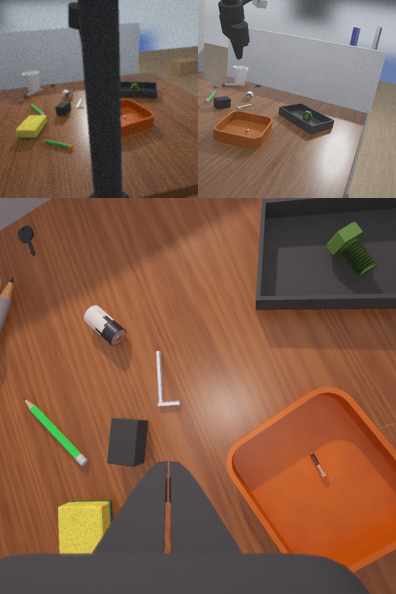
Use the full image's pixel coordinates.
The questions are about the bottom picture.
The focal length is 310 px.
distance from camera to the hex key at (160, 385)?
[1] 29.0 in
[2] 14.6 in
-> [2]
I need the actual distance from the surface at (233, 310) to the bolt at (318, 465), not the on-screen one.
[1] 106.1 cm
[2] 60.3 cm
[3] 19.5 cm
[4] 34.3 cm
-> [3]
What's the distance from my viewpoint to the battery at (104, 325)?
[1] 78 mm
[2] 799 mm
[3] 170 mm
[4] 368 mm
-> [4]
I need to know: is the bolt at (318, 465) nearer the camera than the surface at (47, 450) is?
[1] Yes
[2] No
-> [1]
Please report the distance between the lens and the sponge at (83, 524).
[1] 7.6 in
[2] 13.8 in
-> [2]
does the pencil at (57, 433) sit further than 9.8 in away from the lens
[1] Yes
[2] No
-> [1]
